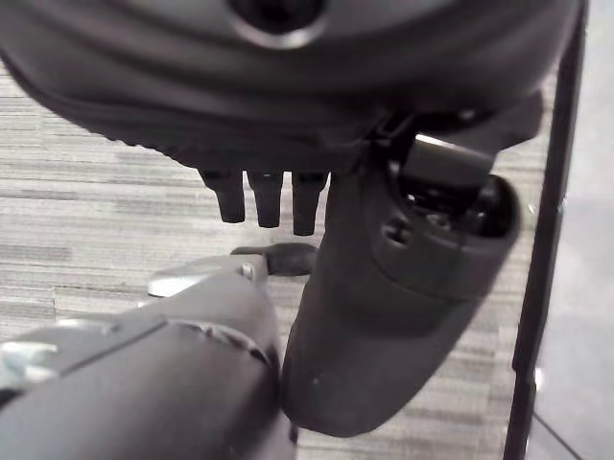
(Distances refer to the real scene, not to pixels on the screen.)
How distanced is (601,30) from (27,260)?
1.258 metres

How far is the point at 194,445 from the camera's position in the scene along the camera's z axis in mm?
109

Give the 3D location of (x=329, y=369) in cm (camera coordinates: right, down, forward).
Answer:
(0.6, 3.8, 8.3)

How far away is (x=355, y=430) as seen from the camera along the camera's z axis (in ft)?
0.396

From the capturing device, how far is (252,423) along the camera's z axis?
0.139 metres

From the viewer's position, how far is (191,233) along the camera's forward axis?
0.638 metres

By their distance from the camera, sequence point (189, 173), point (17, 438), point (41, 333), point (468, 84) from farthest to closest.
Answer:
point (189, 173) → point (41, 333) → point (17, 438) → point (468, 84)

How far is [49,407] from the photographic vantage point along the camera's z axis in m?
0.102

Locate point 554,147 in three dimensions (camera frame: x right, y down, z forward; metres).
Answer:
(0.492, -0.185, 0.573)

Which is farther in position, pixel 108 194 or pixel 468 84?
pixel 108 194

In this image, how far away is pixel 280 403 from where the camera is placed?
13.1 centimetres

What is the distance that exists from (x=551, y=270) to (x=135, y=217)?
0.893 metres

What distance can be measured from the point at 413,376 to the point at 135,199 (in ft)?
2.288

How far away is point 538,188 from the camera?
1.920ft

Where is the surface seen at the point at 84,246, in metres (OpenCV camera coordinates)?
(-0.507, 0.016, 0.652)

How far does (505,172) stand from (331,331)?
26.09 inches

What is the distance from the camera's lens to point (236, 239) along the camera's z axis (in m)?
0.635

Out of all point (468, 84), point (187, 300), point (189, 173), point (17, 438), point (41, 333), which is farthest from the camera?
point (189, 173)

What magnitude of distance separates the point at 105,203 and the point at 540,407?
1.057 m

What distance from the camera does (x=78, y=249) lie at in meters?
0.654

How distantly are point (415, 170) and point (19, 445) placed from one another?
142mm

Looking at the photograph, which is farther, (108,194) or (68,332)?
(108,194)

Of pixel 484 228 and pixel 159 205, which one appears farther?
pixel 159 205
